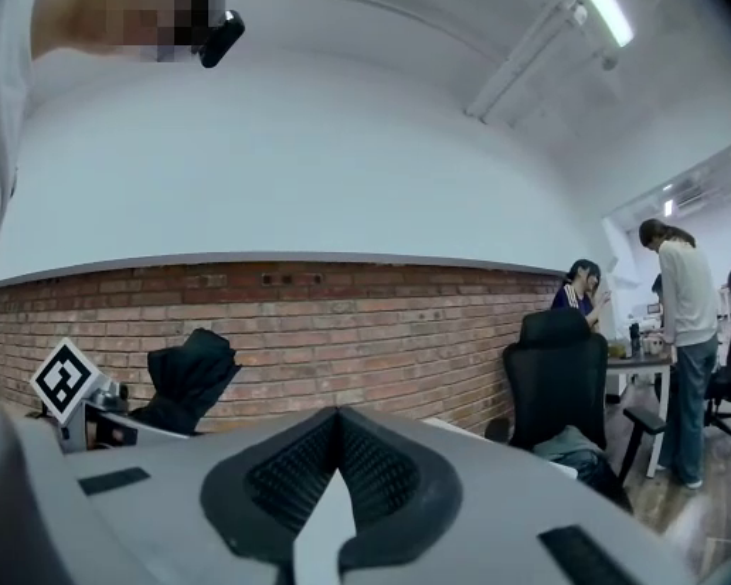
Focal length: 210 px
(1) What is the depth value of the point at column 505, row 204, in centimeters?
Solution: Roughly 111.4 cm from the viewpoint.
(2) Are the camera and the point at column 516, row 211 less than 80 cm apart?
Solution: No.
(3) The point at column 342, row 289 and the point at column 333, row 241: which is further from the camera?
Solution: The farther one is the point at column 342, row 289.
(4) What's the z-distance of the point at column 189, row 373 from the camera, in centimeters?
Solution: I'd say 15.9 cm.
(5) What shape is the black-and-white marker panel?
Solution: Square, tilted like a diamond
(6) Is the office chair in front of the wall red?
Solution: No, the chair is black.
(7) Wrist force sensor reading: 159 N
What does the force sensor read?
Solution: 159 N
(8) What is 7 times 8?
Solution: 56
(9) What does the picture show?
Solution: A wide-angle view over a gripper shows an office with a half-brick, half-white wall, a black office chair and people near a table on the right.
